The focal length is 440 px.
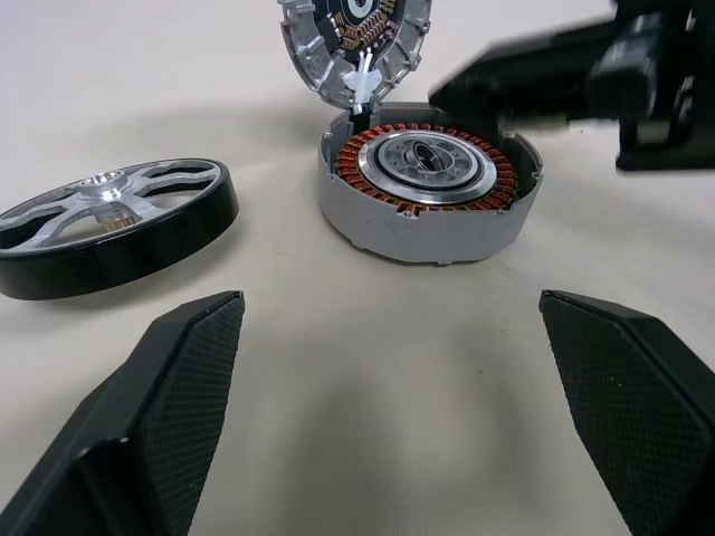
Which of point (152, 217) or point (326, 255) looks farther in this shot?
point (326, 255)

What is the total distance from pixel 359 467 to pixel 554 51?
140 mm

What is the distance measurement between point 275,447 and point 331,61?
15.3cm

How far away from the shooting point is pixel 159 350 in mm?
68

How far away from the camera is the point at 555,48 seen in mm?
141

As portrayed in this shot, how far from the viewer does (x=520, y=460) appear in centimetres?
11.5

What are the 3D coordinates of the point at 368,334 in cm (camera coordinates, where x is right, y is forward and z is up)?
(0.4, 14.5, -1.9)

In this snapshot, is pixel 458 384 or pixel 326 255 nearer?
pixel 458 384

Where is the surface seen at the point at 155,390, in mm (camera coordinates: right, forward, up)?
(-28, 61, -16)

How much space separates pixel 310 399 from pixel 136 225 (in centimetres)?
7.1

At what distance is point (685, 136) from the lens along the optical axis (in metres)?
0.120

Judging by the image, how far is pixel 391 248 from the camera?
16.5cm

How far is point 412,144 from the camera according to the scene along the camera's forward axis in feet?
0.643

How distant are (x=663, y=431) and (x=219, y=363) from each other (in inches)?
2.95

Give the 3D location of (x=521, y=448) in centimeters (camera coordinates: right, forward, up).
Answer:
(4.4, 11.8, -4.6)

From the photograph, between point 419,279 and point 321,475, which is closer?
point 321,475

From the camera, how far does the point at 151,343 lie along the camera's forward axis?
0.230 feet

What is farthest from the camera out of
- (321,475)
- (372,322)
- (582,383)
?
(372,322)

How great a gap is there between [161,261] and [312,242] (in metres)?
0.061

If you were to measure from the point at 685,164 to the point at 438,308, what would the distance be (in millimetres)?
87

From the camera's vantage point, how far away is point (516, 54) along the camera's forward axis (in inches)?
6.03

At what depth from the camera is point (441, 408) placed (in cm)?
12.7

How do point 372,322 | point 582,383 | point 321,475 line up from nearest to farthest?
point 582,383, point 321,475, point 372,322
